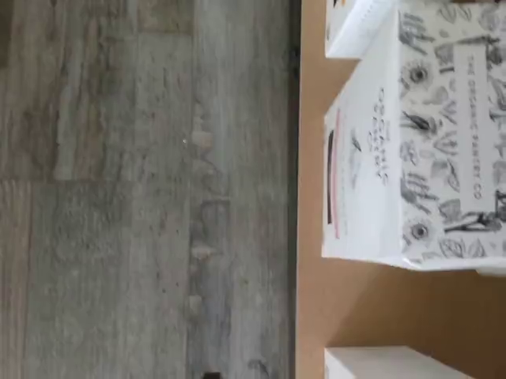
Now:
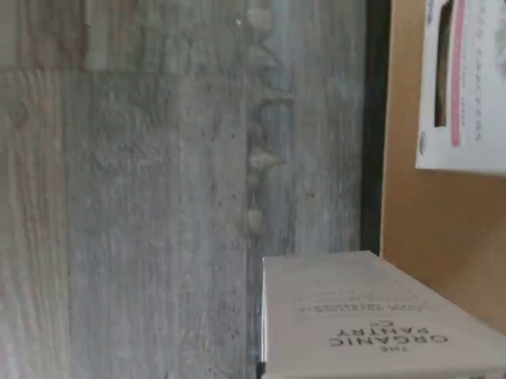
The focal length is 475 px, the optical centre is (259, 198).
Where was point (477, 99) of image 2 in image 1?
[343, 203]
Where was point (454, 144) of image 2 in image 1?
[336, 238]
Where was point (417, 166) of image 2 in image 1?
[322, 255]
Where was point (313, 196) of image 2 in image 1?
[247, 282]
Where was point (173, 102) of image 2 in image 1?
[127, 203]
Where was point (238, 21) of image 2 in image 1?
[184, 140]
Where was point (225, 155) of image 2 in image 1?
[170, 248]
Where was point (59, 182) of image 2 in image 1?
[22, 273]
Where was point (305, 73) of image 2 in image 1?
[239, 180]
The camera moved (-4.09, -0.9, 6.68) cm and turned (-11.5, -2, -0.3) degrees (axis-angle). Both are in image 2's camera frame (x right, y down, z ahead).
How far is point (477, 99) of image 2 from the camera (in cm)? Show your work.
In image 1: (343, 203)
Lens distortion: small
Corrected for the turn = (343, 203) rotated by (11.5, 2, 0.3) degrees = (362, 107)
Shift in x = 362 − 477 = -115 px
Pixels from centre = 362 − 259 = 103 px
Depth = (focal length × move right − pixels from centre × move ahead) ÷ shift = (475 × (-4.09) − 103 × 6.68) ÷ (-115) = (-1942.75 − 688.04) ÷ (-115) = -2630.79 ÷ (-115) = 22.9 cm
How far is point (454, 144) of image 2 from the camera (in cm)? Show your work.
In image 1: (336, 238)
Lens distortion: small
Corrected for the turn = (336, 238) rotated by (11.5, 2, 0.3) degrees = (353, 143)
Shift in x = 353 − 454 = -101 px
Pixels from centre = 353 − 259 = 94 px
Depth = (focal length × move right − pixels from centre × move ahead) ÷ shift = (475 × (-4.09) − 94 × 6.68) ÷ (-101) = (-1942.75 − 627.92) ÷ (-101) = -2570.67 ÷ (-101) = 25.5 cm
